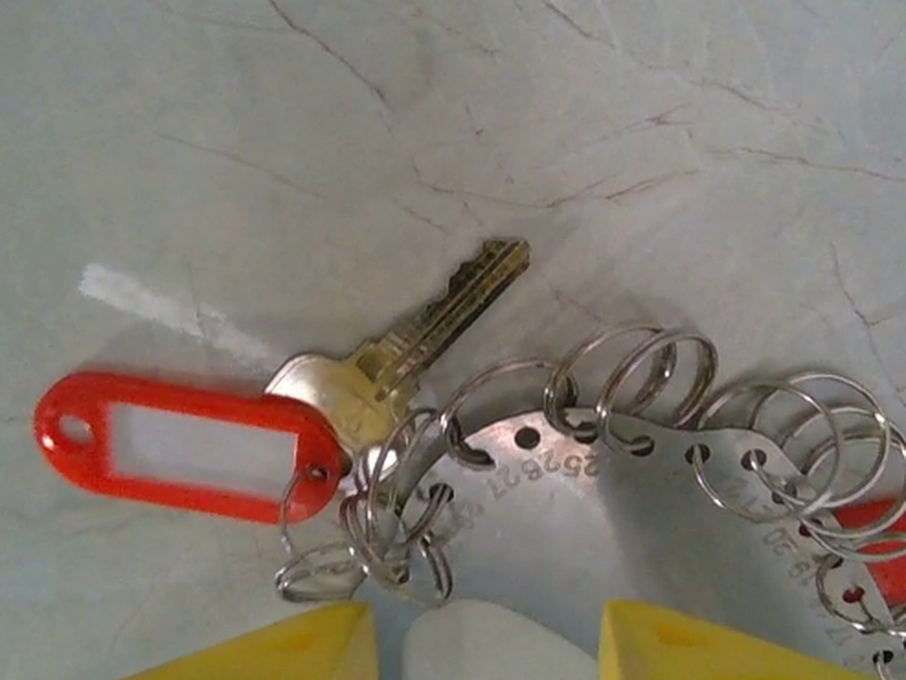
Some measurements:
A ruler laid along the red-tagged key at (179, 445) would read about 5 cm.
